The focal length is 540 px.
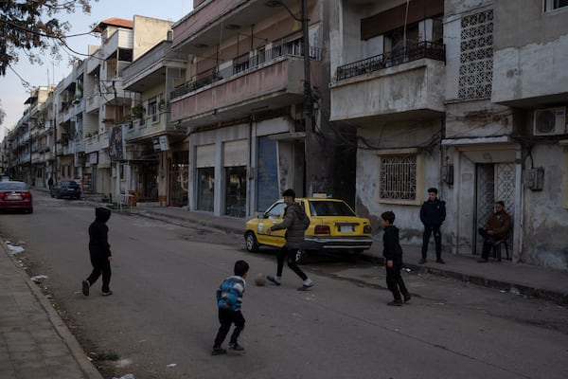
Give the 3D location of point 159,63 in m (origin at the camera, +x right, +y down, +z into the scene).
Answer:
(-6.87, -6.92, 29.58)

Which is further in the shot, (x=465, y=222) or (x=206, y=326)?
(x=465, y=222)

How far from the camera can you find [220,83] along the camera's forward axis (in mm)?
22281

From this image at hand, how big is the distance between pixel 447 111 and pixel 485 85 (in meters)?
1.11

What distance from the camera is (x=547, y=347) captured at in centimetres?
612

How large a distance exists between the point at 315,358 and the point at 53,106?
7615 centimetres

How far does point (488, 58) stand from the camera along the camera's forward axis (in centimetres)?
1268

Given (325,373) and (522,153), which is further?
(522,153)

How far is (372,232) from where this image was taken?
1639cm

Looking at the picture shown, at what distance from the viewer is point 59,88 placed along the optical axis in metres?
69.6

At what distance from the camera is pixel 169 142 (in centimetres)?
3192

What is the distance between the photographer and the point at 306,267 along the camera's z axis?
12078 millimetres

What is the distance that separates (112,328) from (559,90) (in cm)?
890

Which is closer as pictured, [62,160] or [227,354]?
[227,354]

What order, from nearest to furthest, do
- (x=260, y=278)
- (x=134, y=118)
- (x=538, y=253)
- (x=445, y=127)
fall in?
(x=260, y=278)
(x=538, y=253)
(x=445, y=127)
(x=134, y=118)

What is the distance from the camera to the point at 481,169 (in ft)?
44.1

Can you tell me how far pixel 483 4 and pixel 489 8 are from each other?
240 mm

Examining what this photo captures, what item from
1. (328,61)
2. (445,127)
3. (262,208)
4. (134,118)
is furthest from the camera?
(134,118)

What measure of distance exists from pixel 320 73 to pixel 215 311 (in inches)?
491

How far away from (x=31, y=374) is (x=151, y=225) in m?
16.9

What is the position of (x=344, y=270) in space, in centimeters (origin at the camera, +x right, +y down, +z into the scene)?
(133, 179, 1188)

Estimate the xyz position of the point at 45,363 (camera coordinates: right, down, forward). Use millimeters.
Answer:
(-2217, 1618, 4992)

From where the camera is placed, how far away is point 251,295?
8602 mm
